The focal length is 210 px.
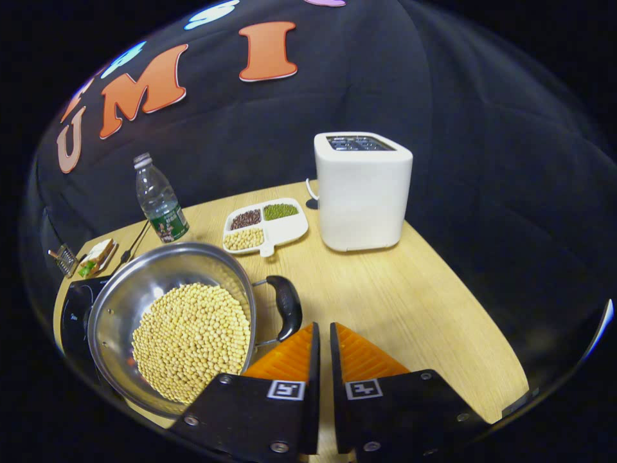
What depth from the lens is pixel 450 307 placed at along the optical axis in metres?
0.185

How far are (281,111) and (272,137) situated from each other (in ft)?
0.304

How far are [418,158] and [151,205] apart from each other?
2.337 ft

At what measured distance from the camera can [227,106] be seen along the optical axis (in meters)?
0.441

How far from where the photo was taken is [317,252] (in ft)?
0.984

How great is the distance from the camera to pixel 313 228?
0.350 metres

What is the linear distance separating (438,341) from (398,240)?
6.65 inches

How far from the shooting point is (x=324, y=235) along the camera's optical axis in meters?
0.284

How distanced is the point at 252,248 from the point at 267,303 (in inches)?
4.13

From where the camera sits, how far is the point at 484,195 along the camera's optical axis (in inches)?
16.95

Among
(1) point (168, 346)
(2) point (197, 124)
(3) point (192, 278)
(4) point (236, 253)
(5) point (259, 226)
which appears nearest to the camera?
(1) point (168, 346)

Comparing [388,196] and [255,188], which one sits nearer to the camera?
[388,196]

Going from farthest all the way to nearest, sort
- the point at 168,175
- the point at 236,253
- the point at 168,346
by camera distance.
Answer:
the point at 168,175 > the point at 236,253 > the point at 168,346

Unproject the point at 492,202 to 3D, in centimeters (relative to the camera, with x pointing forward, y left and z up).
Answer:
(41.0, -53.1, 10.1)

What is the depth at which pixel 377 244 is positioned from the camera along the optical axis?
272 mm

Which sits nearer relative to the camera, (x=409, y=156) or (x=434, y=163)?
(x=409, y=156)

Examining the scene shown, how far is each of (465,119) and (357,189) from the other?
0.537 meters

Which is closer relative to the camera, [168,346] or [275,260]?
[168,346]

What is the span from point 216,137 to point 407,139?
0.595 metres

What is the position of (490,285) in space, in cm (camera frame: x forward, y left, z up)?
(46.2, -61.1, -20.5)

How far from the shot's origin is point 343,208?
9.52 inches

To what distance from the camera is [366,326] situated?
19.1cm

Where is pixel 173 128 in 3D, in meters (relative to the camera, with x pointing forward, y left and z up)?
(0.427, 0.396, 0.338)
